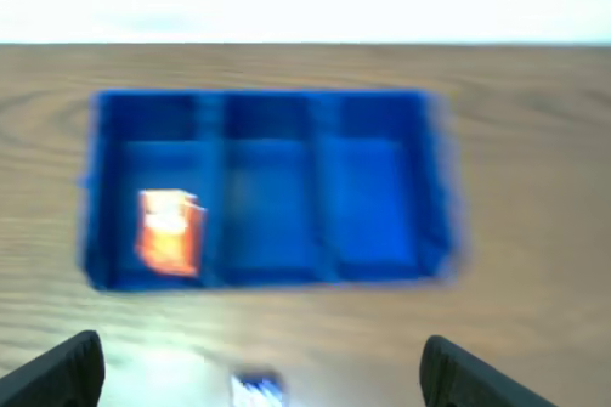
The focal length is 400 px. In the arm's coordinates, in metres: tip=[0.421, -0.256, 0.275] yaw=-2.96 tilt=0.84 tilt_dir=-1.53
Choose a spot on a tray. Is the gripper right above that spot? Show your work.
Tray: at (262, 101)
Spot straight below the gripper: (226, 359)
Offset right in the picture ≈ 0.019 m
Offset up in the picture ≈ 0.223 m
Picture right, in the arm's axes = (cos(yaw), sin(yaw)) = (cos(-2.96), sin(-2.96)) = (-0.984, -0.181)
Picture up, in the arm's axes = (-sin(yaw), cos(yaw)) = (0.181, -0.984)
Move = offset right × picture right + offset up × picture up = 0.019 × (-0.984, -0.181) + 0.223 × (0.181, -0.984) = (0.022, -0.223) m
Target = tip + move = (0.421, -0.256) + (0.022, -0.223) = (0.443, -0.479) m
Length of the move = √(0.022² + (-0.223)²) = 0.224 m
Lined up (within 0.02 m)? 0.224 ≥ 0.02, so no
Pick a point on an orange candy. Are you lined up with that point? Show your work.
Orange candy: at (169, 232)
Spot straight below the gripper: (226, 359)
Offset right in the picture ≈ -0.057 m
Offset up in the picture ≈ 0.102 m
Picture right, in the arm's axes = (cos(yaw), sin(yaw)) = (cos(-2.96), sin(-2.96)) = (-0.984, -0.181)
Picture up, in the arm's axes = (-sin(yaw), cos(yaw)) = (0.181, -0.984)
Move = offset right × picture right + offset up × picture up = -0.057 × (-0.984, -0.181) + 0.102 × (0.181, -0.984) = (0.075, -0.090) m
Target = tip + move = (0.421, -0.256) + (0.075, -0.090) = (0.496, -0.346) m
Length of the move = √(0.075² + (-0.090)²) = 0.117 m
Lined up (within 0.02 m)? 0.117 ≥ 0.02, so no
